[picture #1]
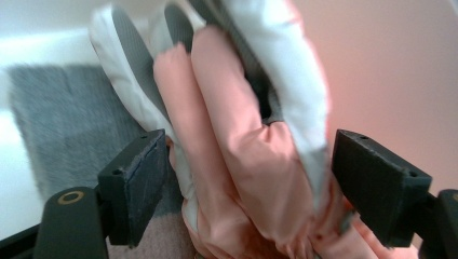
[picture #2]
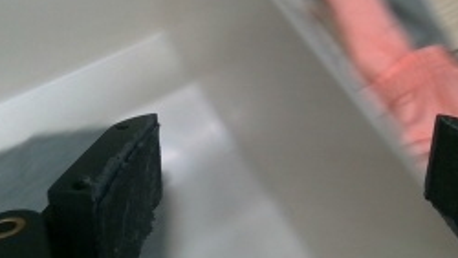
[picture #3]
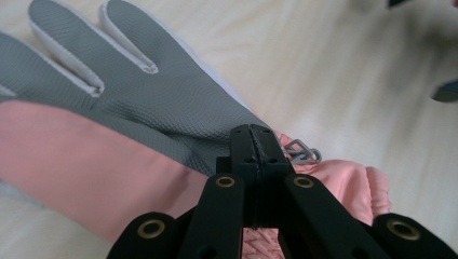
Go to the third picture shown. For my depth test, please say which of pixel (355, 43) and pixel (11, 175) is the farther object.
Pixel (355, 43).
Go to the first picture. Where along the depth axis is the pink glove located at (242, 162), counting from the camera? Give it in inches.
It's 3.3 inches away.
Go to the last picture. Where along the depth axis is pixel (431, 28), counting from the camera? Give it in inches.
Roughly 9.0 inches from the viewpoint.
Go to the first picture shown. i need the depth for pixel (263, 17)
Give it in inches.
Looks like 3.0 inches.
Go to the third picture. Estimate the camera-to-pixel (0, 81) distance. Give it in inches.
I'd say 4.2 inches.
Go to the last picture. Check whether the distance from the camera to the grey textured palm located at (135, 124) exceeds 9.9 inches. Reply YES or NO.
NO
